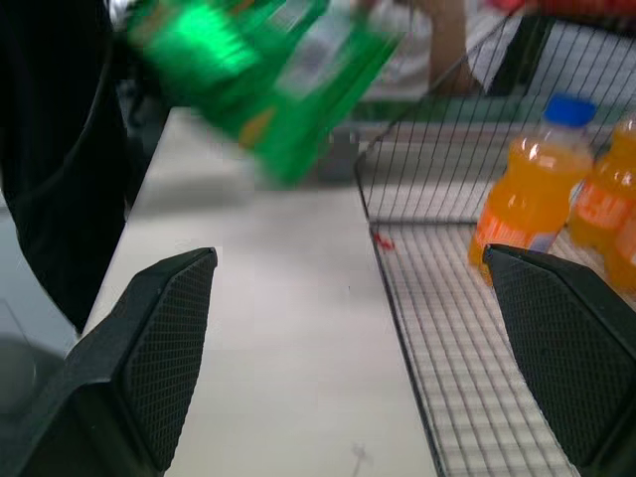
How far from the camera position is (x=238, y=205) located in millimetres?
418

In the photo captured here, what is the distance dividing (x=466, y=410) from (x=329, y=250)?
17.5 cm

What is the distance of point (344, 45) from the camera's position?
0.223 meters

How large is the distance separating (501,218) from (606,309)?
266 millimetres

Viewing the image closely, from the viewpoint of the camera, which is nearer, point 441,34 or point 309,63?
point 309,63

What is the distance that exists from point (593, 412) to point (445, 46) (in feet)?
2.957

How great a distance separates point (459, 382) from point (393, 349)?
4.9cm

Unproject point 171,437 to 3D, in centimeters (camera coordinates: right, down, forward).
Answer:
(-2.6, 3.6, 7.0)

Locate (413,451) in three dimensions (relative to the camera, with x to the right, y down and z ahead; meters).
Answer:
(0.058, 0.126, 0.228)

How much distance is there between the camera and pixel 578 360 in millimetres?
68

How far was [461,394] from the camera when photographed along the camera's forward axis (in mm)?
259

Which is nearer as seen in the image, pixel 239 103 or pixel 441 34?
pixel 239 103

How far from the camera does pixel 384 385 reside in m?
0.262

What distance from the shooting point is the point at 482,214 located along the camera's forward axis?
334 millimetres

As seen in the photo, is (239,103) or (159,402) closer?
(159,402)

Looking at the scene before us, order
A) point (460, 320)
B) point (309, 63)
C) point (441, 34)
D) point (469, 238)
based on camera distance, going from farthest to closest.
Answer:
point (441, 34)
point (469, 238)
point (460, 320)
point (309, 63)

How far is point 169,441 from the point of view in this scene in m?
0.069

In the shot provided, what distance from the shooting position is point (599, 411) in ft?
0.207

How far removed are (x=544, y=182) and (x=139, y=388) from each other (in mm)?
303

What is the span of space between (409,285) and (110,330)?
0.980ft

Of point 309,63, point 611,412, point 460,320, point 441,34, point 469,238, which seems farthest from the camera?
point 441,34

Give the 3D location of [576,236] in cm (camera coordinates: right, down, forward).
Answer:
(26.0, -0.1, 38.5)

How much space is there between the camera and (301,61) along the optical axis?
223 millimetres
